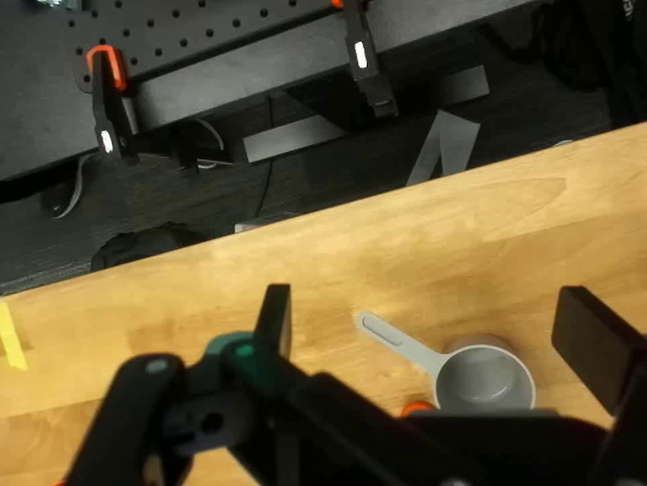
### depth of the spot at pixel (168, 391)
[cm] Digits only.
10.0

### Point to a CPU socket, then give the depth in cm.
not visible

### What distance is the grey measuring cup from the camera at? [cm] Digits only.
48.6

